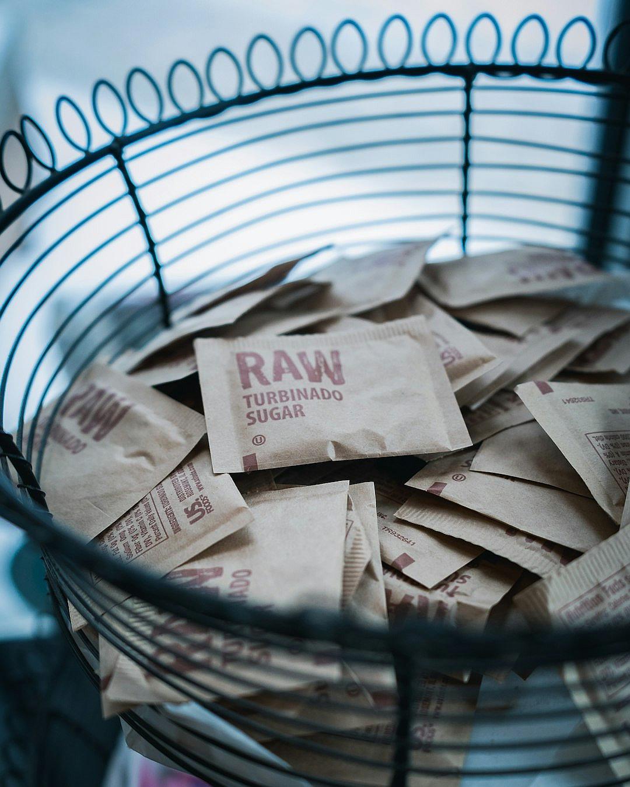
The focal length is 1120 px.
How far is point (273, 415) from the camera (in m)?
0.371
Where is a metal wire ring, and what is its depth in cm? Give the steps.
Location: (119, 104)
Endpoints: (100, 80), (119, 136)
Size in pixels = √((119 − 100)² + (136 − 80)²) = 59 px
Actual size ≈ 2.2 cm
Depth = focal length × actual size / size in pixels = 1120 × 2.2 / 59 = 41.8 cm
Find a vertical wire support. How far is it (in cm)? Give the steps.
Location: (145, 231)
Endpoints: (116, 140), (170, 324)
Size in pixels = √((170 − 116)² + (324 − 140)²) = 192 px
Actual size ≈ 7.4 cm
Depth = focal length × actual size / size in pixels = 1120 × 7.4 / 192 = 43.2 cm
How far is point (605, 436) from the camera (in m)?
0.372
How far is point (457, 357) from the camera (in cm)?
39.6
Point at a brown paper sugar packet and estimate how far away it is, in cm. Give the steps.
Location: (328, 397)
Endpoints: (205, 402), (450, 393)
Size in pixels = √((450 − 205)² + (402 − 393)²) = 245 px
Actual size ≈ 8.3 cm
Depth = focal length × actual size / size in pixels = 1120 × 8.3 / 245 = 37.9 cm
